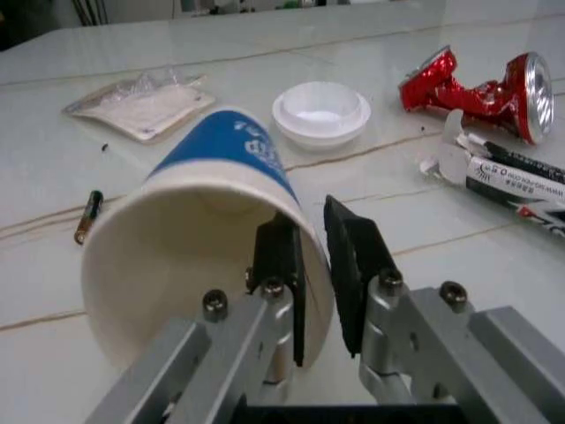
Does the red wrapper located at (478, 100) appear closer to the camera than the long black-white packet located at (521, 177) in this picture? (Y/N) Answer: N
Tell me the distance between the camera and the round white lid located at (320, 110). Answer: 11.4 inches
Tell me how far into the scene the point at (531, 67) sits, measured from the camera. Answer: 8.4 inches
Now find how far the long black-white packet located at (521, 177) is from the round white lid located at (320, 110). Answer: 6.7 inches
